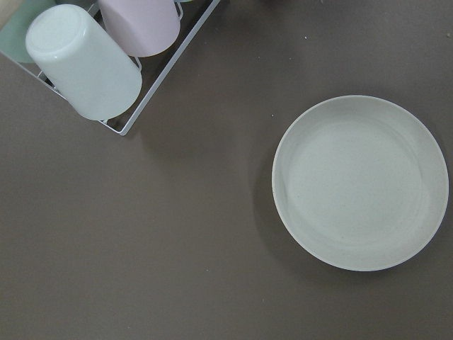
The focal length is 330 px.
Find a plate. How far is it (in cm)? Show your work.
Position in the image: (361, 176)
Edges: (360, 95), (360, 270)
Span in the image = 270 - 95 = 175 px
Actual span ≈ 19.9 cm
Distance from the camera = focal length · actual span / span in the image = 330 · 19.9 / 175 = 37.5 cm
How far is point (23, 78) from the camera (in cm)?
42.2
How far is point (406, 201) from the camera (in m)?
0.385
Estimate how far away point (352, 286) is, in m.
0.381
